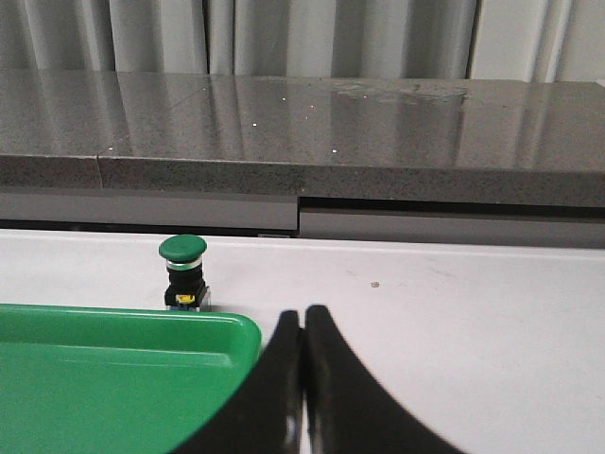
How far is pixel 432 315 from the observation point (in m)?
0.428

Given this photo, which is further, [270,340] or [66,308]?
[66,308]

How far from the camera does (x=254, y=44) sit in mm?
955

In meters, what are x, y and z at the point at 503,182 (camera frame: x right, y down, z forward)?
(0.219, -0.036, 0.504)

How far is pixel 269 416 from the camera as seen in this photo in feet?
0.228

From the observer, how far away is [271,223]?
563mm

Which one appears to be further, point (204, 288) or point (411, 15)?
point (411, 15)

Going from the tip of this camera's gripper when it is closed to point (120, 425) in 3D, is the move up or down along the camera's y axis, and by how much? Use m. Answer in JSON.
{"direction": "down", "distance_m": 0.107}

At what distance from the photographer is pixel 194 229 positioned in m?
0.572

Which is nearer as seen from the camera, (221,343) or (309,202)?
(221,343)

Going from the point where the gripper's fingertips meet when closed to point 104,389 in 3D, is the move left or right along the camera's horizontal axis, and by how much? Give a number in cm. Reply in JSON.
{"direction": "left", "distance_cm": 14.5}

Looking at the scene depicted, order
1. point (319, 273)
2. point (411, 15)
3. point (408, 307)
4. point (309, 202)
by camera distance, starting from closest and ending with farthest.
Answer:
1. point (408, 307)
2. point (319, 273)
3. point (309, 202)
4. point (411, 15)

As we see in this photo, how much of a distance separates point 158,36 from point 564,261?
0.869m

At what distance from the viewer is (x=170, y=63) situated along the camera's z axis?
100.1cm

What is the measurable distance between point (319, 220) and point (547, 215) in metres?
0.259

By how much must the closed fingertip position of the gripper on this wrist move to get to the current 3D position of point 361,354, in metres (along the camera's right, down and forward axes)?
(0.047, 0.081, 0.264)

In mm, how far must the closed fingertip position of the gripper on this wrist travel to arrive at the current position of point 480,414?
266

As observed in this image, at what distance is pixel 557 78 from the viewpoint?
3.226 ft

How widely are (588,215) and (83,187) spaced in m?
0.573

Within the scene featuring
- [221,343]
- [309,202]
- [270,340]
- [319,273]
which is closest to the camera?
[270,340]

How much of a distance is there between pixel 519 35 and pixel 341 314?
2.636 feet

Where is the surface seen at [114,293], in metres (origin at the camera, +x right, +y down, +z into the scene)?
(-0.179, 0.075, 0.454)

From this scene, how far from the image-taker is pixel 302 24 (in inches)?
36.32

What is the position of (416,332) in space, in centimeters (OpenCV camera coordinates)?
(10.1, 10.1, 40.5)

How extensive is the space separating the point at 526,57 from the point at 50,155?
90.5cm

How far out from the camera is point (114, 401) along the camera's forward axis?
331 millimetres
